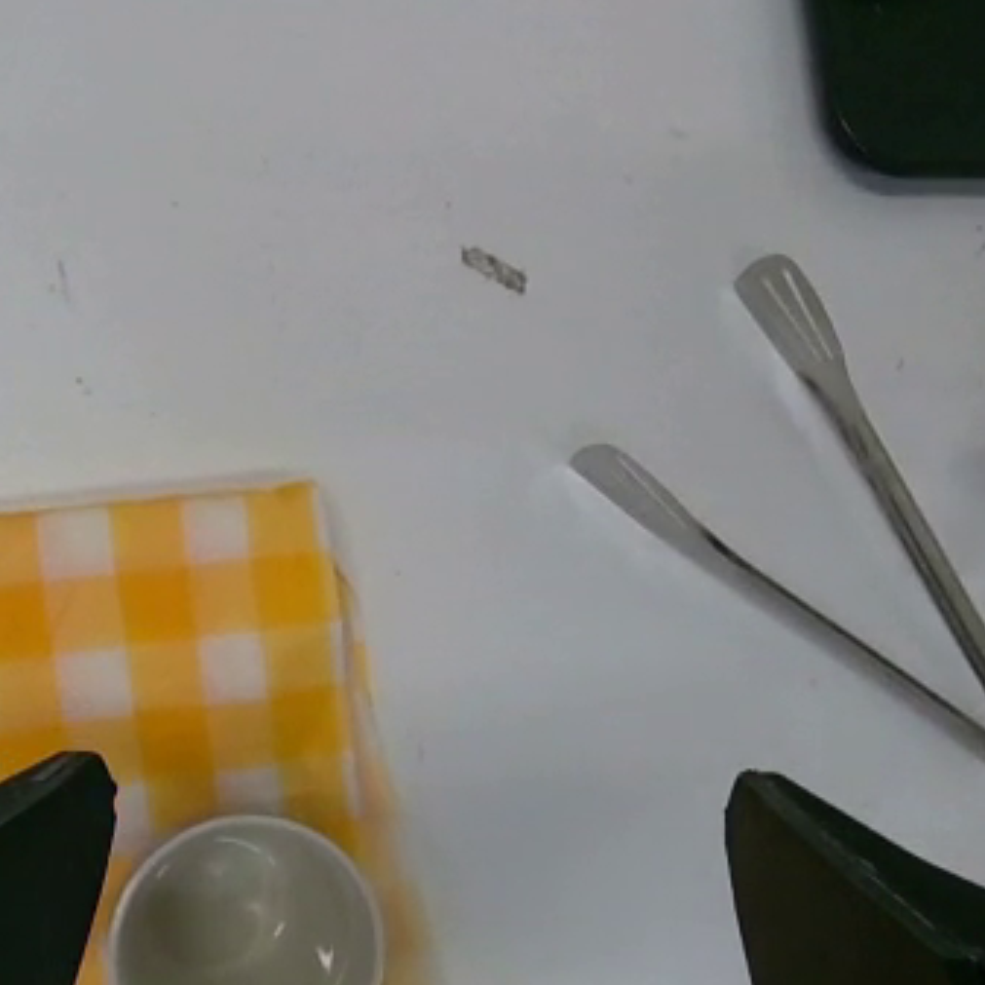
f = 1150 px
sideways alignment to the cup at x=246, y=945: 6.8 cm to the left
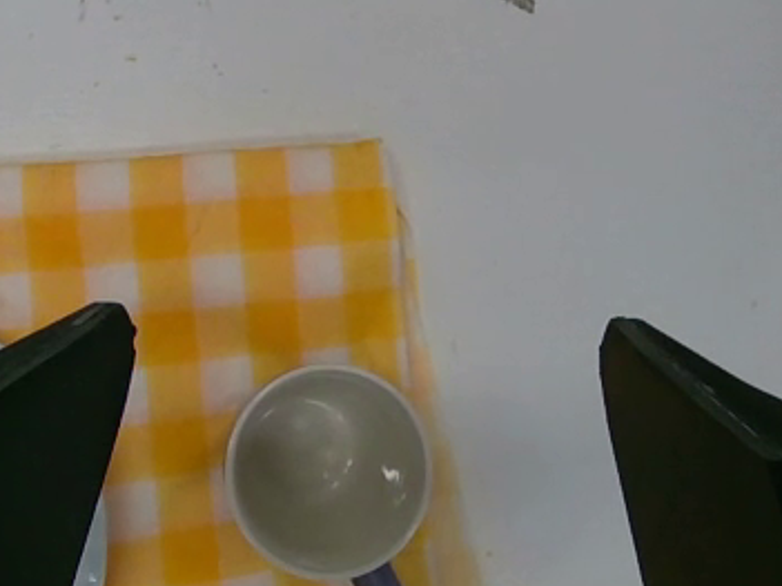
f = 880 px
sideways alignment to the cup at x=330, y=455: 2.5 cm to the left
